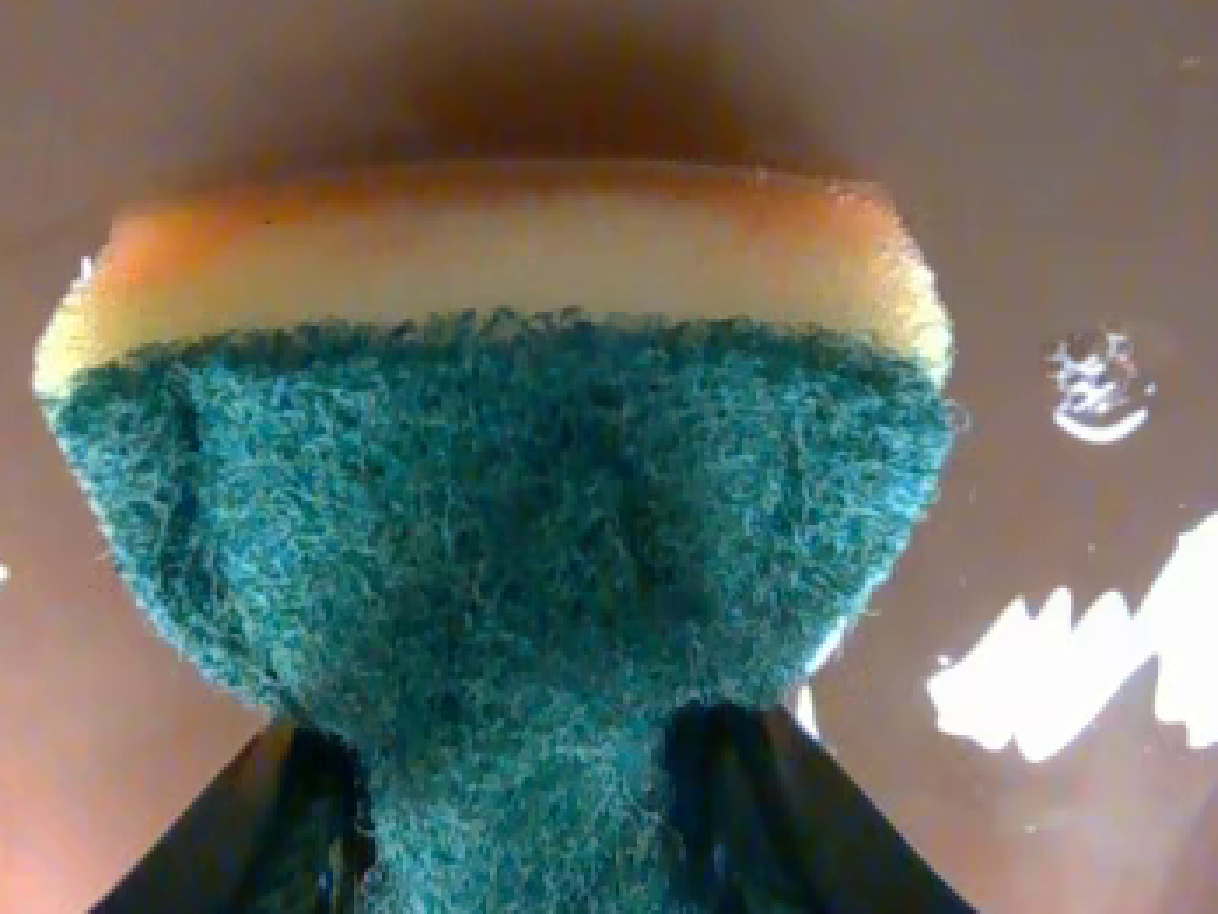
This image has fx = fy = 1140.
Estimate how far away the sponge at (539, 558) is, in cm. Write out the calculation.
Real size ~ 5.2 cm
Edge pixels: (113, 558), (901, 558)
Size in the image = 901 - 113 = 788 px
Depth = focal length * real size / size in the image = 1140 * 5.2 / 788 = 7.5 cm
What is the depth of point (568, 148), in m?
0.084
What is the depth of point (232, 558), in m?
0.073
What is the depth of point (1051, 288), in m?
0.087
